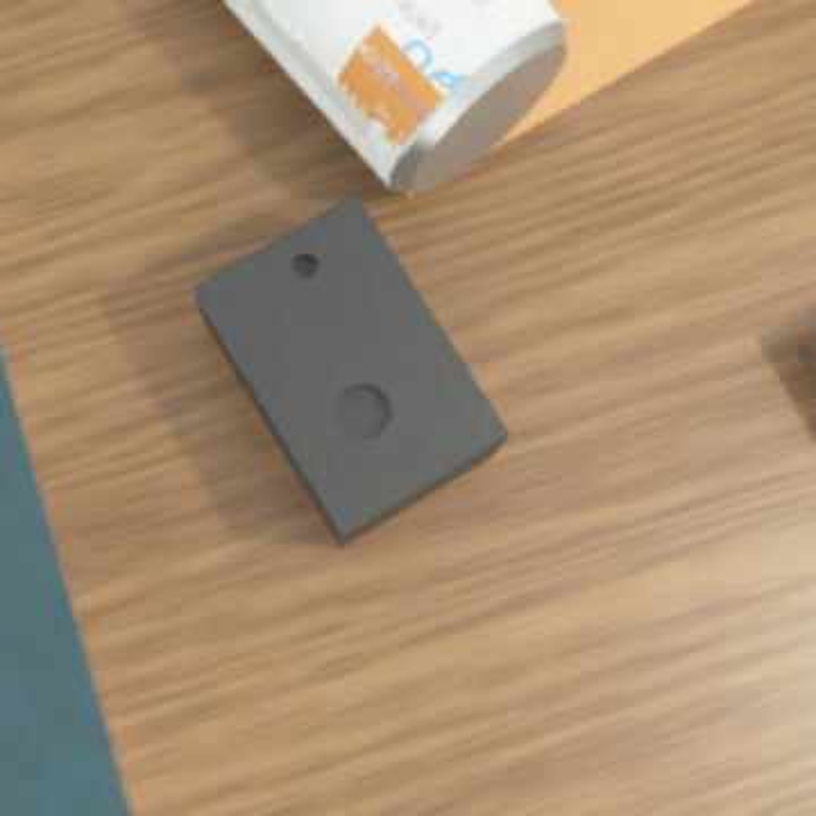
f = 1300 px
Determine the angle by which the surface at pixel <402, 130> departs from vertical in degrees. 35 deg
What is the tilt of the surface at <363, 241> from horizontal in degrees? 0 deg
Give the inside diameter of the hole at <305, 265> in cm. 0.7 cm
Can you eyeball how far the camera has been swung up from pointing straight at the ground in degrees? 12 deg
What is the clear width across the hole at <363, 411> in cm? 1.5 cm
